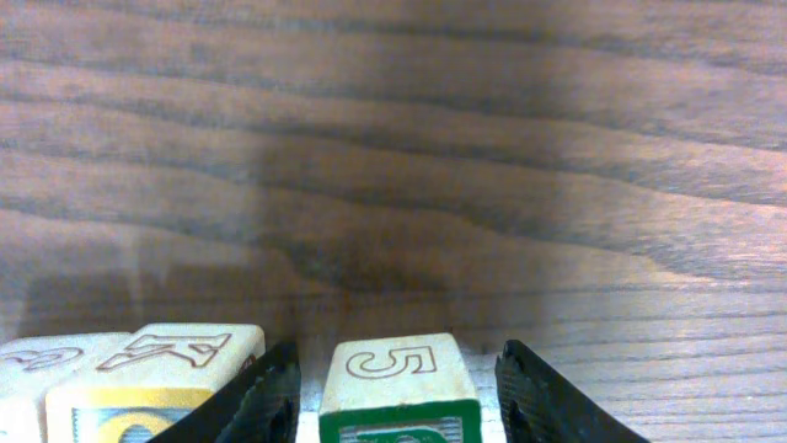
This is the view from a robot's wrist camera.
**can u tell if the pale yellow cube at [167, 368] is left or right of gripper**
left

